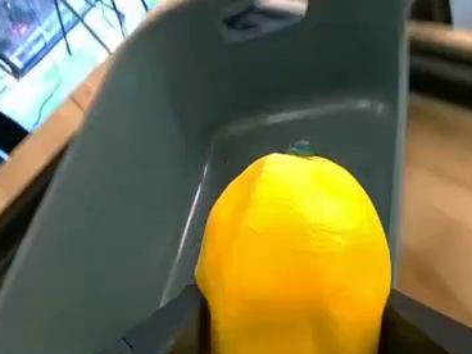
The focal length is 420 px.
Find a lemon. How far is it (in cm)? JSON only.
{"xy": [295, 289], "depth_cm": 8.4}
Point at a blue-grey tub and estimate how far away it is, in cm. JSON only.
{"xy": [122, 193], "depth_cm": 21.0}
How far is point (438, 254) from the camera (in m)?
0.173
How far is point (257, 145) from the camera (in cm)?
24.7
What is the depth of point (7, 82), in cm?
292.6
